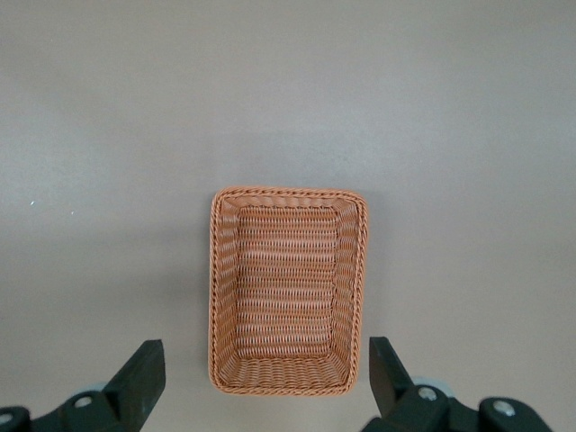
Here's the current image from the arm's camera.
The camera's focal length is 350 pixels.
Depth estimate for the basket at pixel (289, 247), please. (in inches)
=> 23.6 in
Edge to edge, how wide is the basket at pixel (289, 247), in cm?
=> 23.9 cm
